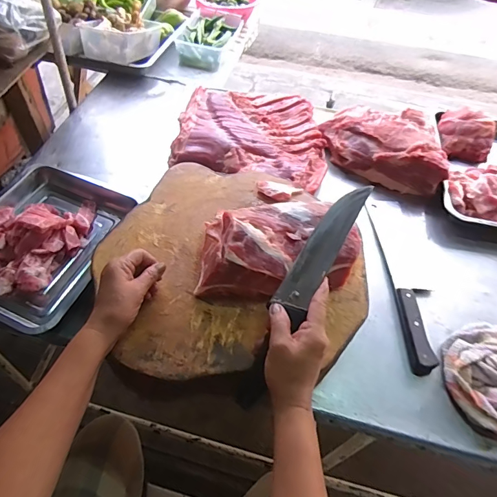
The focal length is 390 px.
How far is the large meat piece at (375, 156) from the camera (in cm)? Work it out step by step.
Edges: (327, 149), (446, 155)
Actual span: about 27.8 cm
Span in pixels = sqrt((446 - 327)^2 + (155 - 149)^2) = 119 px
Depth = focal length * actual span / span in pixels = 390 * 27.8 / 119 = 91.1 cm
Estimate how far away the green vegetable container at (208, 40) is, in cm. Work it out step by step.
Edges: (180, 64), (239, 18)
Actual span: about 23.2 cm
Span in pixels = sqrt((239 - 180)^2 + (64 - 18)^2) = 75 px
Depth = focal length * actual span / span in pixels = 390 * 23.2 / 75 = 120.6 cm
